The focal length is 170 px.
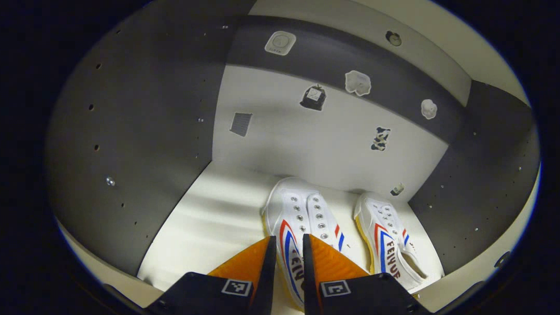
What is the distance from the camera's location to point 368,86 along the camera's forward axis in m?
0.247

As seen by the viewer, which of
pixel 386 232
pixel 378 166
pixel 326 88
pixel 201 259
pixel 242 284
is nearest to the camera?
pixel 242 284

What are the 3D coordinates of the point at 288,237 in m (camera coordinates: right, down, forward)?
(0.009, 0.107, 0.176)

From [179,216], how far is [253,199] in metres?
0.129

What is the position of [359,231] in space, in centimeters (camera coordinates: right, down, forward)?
(13.6, 14.5, 23.7)

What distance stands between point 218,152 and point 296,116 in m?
0.176

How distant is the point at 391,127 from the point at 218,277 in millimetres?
376

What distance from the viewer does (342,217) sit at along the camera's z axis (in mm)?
273

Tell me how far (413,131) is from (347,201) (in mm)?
241

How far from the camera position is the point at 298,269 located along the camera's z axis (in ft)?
0.423

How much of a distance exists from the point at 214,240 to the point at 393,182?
0.432 m

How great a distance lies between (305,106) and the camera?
277 mm

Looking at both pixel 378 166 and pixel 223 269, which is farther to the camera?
pixel 378 166

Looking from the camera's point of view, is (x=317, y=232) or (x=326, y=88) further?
(x=326, y=88)

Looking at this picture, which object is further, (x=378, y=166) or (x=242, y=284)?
(x=378, y=166)

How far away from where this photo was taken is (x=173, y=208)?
19.4 cm

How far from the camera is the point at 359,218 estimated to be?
0.247m

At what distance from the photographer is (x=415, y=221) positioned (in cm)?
28.8

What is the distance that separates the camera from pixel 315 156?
0.335 meters

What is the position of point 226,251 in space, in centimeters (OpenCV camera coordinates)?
(-6.9, 13.2, 16.9)

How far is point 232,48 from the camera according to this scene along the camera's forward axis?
0.716ft

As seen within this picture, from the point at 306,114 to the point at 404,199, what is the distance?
1.374 ft

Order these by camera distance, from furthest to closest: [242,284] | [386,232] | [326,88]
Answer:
[326,88], [386,232], [242,284]
